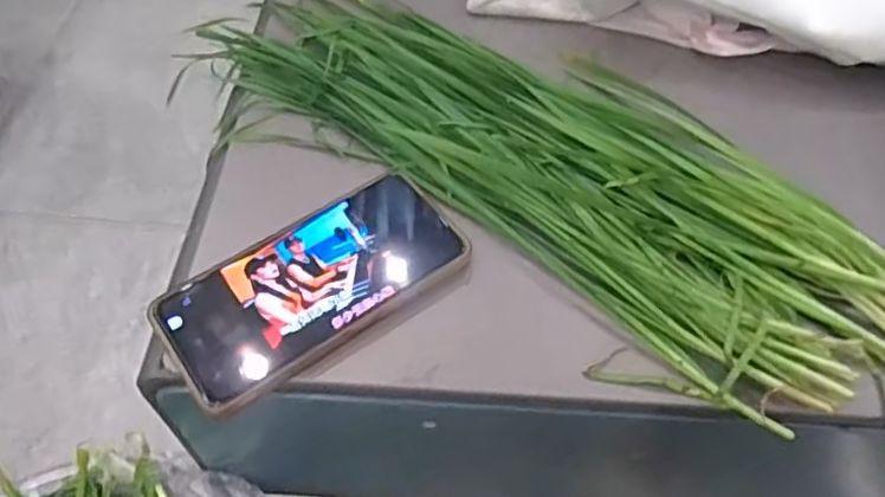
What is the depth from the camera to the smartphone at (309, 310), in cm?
38.0
